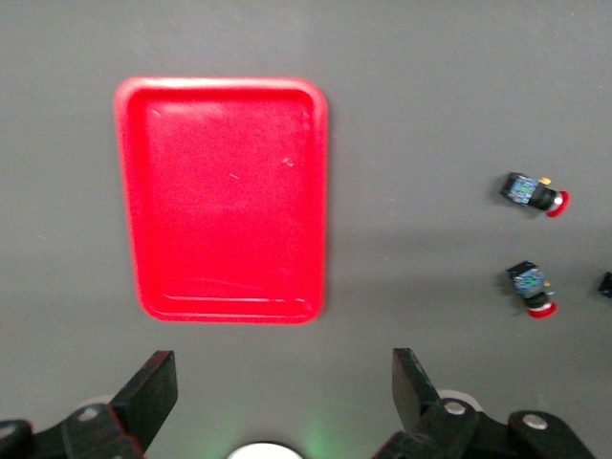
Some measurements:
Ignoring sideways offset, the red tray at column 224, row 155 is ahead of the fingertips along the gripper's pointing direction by 0.35 metres.
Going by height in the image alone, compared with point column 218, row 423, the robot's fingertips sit higher.
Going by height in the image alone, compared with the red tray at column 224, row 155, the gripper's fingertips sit lower.
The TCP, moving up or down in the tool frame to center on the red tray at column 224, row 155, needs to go 0.14 metres up.
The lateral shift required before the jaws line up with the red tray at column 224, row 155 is 0.10 metres left.
